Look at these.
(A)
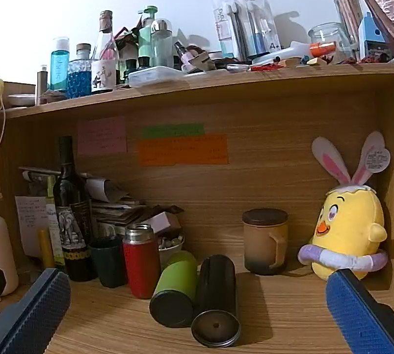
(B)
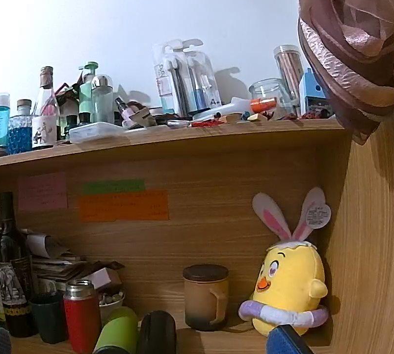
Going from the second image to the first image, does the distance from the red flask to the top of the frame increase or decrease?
decrease
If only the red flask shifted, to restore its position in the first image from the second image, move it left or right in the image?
right
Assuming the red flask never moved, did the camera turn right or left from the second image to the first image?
left
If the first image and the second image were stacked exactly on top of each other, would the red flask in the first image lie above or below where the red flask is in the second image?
above
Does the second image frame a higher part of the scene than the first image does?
yes
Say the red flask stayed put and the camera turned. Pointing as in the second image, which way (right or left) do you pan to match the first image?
left
